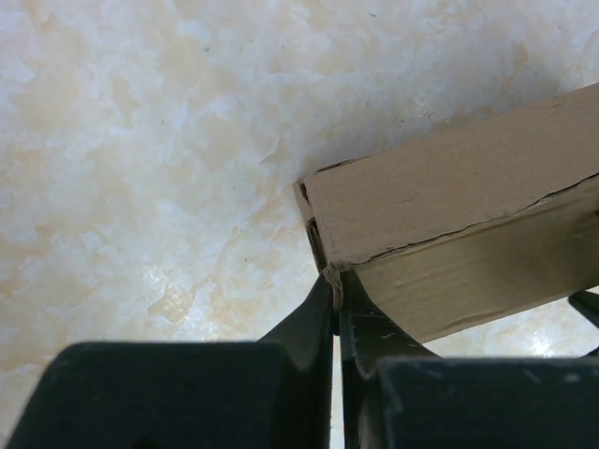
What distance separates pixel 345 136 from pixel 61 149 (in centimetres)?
21.6

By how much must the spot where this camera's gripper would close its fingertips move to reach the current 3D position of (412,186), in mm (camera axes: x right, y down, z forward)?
(31, -35, 11)

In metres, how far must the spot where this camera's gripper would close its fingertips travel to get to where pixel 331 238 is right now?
0.01

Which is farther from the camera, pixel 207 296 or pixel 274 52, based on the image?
pixel 207 296

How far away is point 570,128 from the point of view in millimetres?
158

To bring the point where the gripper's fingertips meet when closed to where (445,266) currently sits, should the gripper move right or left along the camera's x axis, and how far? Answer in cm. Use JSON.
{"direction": "right", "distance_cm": 4.3}

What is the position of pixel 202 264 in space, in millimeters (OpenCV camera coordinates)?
(-77, 32, 335)

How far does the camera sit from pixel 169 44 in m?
0.31

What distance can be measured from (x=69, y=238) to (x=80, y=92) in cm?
11.1

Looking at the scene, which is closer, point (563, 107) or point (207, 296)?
point (563, 107)

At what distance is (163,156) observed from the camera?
1.057 feet

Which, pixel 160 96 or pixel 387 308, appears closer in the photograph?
pixel 387 308

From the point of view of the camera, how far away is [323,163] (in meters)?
0.33

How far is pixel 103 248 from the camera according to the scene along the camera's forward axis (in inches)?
13.06

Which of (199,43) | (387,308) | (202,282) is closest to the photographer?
(387,308)

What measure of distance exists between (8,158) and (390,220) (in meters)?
0.30

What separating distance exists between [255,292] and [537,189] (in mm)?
240

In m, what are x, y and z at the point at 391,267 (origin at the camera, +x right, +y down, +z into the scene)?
(0.036, 0.017, 0.153)

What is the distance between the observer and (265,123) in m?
0.32

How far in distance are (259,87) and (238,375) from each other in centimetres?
30.7

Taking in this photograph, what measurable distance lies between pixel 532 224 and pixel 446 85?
201mm

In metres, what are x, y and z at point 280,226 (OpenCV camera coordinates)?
(-0.015, 0.002, 0.332)

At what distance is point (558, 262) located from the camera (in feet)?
0.51

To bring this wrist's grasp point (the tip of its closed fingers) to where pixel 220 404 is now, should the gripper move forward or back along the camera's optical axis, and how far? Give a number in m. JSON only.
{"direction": "back", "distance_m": 0.117}

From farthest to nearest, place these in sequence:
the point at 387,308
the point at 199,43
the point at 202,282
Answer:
the point at 202,282 > the point at 199,43 > the point at 387,308

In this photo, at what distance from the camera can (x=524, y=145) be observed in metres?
0.16

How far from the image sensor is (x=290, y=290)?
0.34 m
